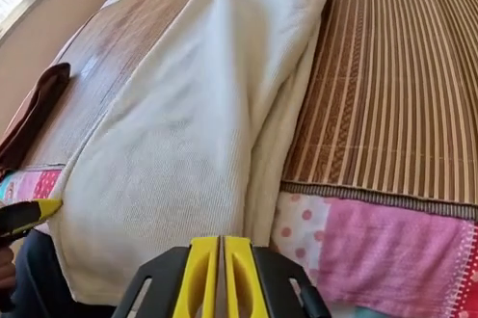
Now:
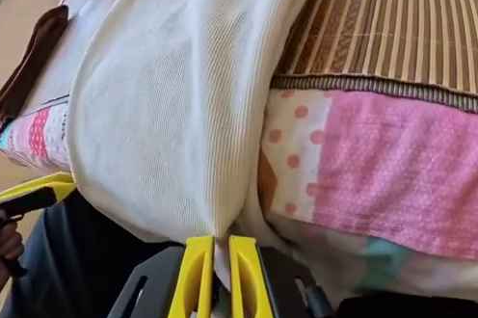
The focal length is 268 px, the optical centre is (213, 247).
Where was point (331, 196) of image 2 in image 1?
[328, 278]
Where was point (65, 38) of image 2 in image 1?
[66, 97]
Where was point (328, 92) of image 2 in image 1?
[327, 199]
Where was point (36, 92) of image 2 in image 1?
[38, 149]
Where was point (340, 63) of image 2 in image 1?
[336, 174]
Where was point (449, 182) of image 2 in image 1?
[416, 268]
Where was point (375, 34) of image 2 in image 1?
[363, 147]
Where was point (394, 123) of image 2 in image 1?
[376, 226]
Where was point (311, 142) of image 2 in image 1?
[314, 239]
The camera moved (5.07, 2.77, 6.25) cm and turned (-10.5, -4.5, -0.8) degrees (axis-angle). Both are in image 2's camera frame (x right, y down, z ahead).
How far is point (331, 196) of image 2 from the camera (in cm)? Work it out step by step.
Match in image 1: (328, 278)
Lens distortion: too large to triangulate
Estimated depth ≈ 19.7 cm
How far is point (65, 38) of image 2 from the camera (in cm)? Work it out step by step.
Match in image 1: (66, 97)
Lens distortion: too large to triangulate
Estimated depth ≈ 70.5 cm
